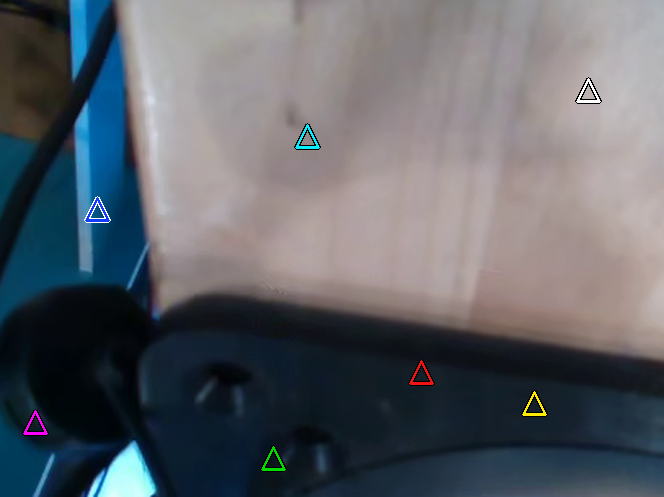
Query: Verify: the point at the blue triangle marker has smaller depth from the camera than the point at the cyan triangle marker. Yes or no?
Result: No
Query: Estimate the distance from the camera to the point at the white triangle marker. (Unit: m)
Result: The point at the white triangle marker lies at roughly 0.102 m from the camera.
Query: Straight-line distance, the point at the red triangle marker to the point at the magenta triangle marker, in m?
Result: As the crow flies, the point at the red triangle marker to the point at the magenta triangle marker is 0.057 m.
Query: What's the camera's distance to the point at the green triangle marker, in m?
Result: Seen from the camera, the point at the green triangle marker lies at a depth of 0.151 m.
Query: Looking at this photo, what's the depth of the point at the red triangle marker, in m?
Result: The image puts the point at the red triangle marker at a depth of 0.132 m.
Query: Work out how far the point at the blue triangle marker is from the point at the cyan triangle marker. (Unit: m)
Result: The 3D distance between the point at the blue triangle marker and the point at the cyan triangle marker comes to 1.104 m.
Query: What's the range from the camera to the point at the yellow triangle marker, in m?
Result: Looking through the camera, the point at the yellow triangle marker is about 0.132 m away.
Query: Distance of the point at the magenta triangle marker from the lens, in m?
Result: The depth of the point at the magenta triangle marker is 0.147 m.
